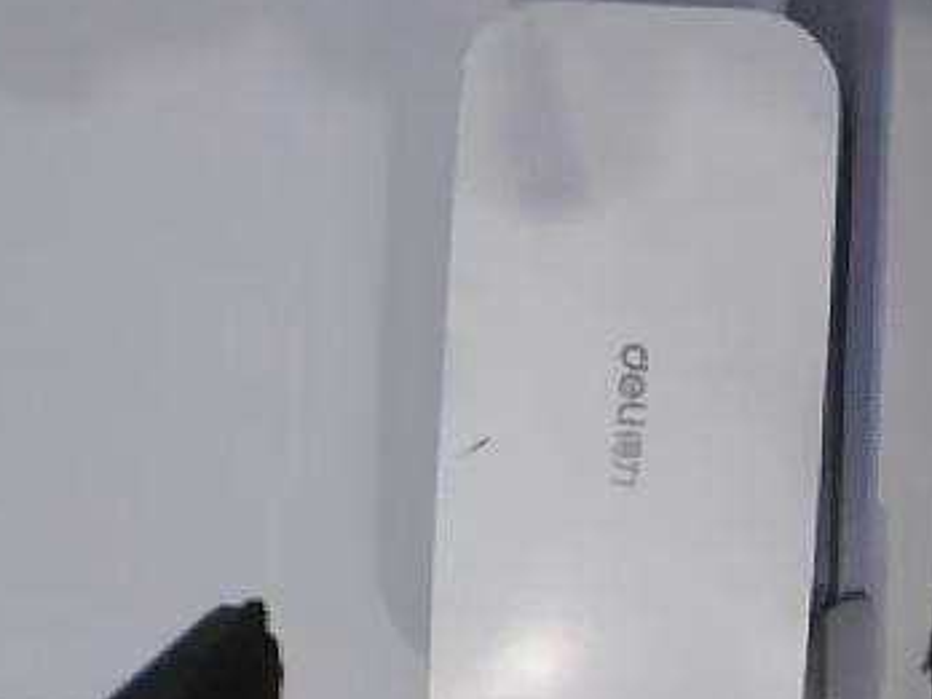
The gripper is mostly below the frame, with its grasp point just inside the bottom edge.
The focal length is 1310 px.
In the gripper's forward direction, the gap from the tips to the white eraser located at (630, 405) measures 8.9cm.
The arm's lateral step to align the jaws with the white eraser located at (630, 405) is 0.7cm right.
